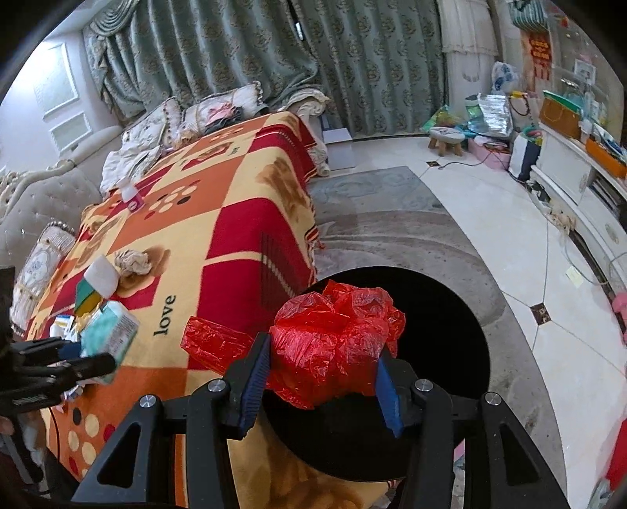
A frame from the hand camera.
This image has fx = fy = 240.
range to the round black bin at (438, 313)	21.5cm
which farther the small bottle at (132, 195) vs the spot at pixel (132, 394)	The small bottle at (132, 195)
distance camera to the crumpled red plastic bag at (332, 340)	9.9cm
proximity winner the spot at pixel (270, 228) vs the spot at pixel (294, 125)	The spot at pixel (270, 228)
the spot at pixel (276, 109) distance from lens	127.1cm
